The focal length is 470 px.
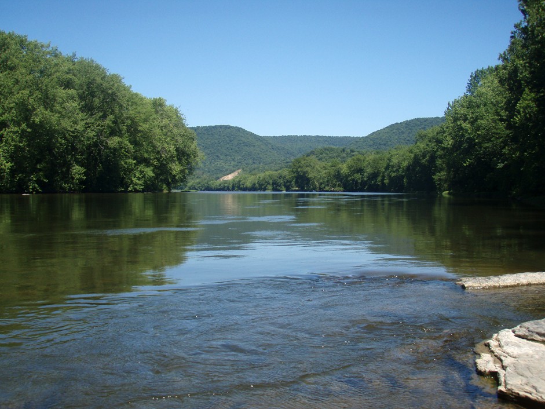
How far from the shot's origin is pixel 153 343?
16.3 feet

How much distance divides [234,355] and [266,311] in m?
1.63

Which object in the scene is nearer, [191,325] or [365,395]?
[365,395]

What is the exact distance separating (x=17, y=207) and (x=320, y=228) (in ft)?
69.3

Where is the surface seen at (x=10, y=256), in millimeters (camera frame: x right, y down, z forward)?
(-5998, 1201, 10684)

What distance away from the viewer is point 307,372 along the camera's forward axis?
432 cm

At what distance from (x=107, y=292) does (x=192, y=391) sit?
12.8 feet

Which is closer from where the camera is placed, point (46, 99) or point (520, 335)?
point (520, 335)

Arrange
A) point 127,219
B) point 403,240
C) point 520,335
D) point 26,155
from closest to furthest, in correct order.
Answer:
point 520,335
point 403,240
point 127,219
point 26,155

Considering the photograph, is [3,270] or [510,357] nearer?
[510,357]

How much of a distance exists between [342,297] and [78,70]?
67.2 meters

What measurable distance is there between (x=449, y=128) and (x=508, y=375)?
267 ft

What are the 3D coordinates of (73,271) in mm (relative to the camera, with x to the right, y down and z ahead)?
(-3866, 1302, 9073)

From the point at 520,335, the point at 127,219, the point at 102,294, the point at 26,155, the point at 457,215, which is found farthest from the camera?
the point at 26,155

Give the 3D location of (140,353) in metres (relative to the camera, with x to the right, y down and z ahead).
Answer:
(-1.34, 1.51, 4.72)

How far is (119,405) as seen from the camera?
3696 millimetres

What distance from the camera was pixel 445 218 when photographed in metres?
24.1

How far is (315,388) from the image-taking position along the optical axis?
13.2ft

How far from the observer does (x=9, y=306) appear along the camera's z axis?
6.44m

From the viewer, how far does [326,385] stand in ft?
13.4

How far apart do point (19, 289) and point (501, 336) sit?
22.8 ft

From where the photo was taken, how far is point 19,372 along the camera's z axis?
4197mm

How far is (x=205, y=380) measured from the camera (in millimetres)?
4137
